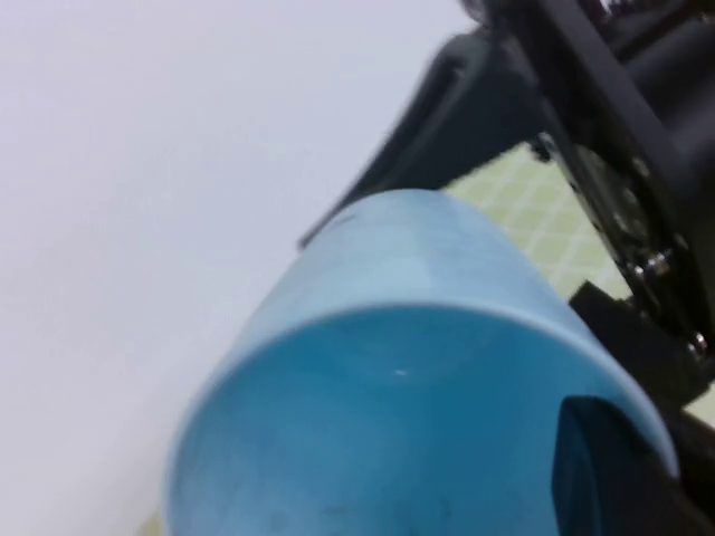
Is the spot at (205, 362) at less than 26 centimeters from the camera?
No
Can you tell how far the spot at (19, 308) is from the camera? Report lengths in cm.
About 43.6 centimeters
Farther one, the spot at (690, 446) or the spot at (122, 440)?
The spot at (122, 440)
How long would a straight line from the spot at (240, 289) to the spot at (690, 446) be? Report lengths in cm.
About 50.8 centimeters
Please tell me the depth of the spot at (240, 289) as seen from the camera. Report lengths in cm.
About 58.0 centimeters
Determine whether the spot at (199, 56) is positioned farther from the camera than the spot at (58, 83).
Yes
